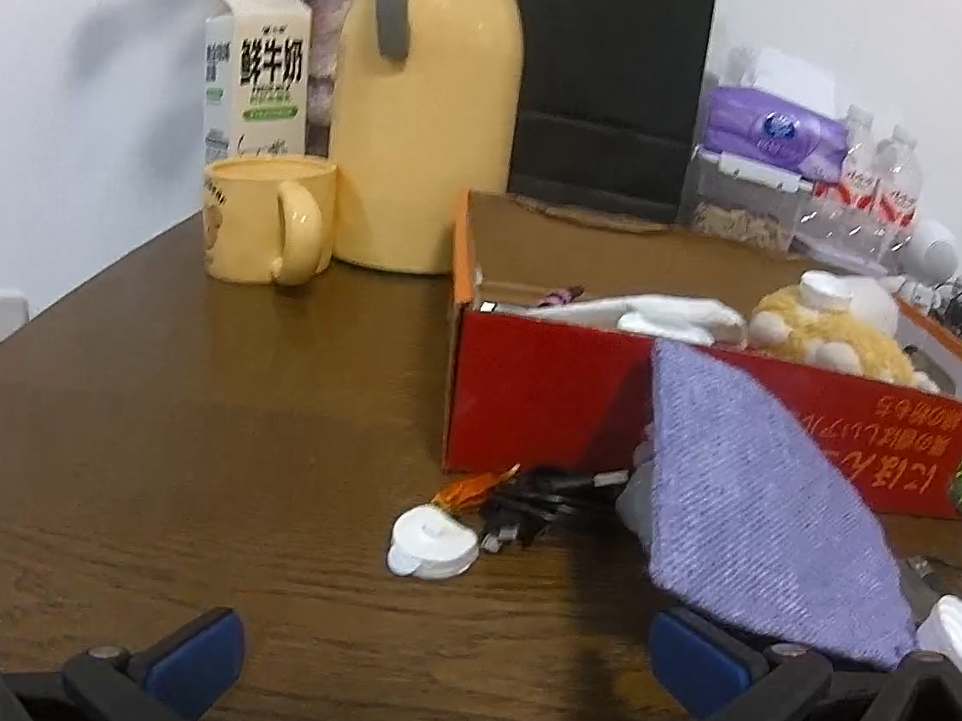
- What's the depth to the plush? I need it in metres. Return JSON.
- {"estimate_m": 0.279}
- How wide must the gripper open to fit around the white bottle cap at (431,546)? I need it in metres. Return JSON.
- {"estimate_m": 0.028}
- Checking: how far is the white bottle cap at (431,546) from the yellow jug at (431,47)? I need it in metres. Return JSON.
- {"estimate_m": 0.337}
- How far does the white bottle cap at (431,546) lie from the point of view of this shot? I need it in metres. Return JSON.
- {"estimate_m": 0.206}
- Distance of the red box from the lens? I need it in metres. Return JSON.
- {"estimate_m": 0.232}
